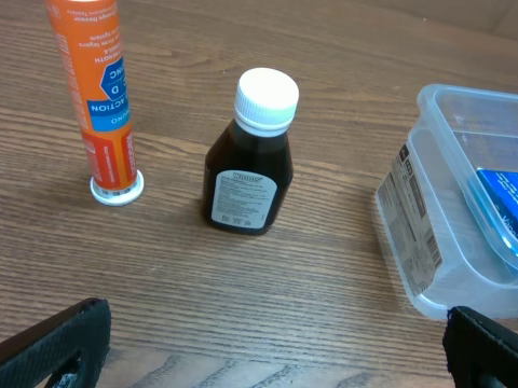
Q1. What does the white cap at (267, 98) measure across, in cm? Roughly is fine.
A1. 3 cm

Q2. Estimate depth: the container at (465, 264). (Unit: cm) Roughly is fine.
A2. 17 cm

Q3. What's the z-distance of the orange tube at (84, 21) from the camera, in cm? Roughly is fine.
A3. 14 cm

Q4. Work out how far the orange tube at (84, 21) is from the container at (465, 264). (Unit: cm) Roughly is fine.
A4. 20 cm

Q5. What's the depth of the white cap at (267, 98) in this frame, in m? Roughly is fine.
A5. 0.16 m

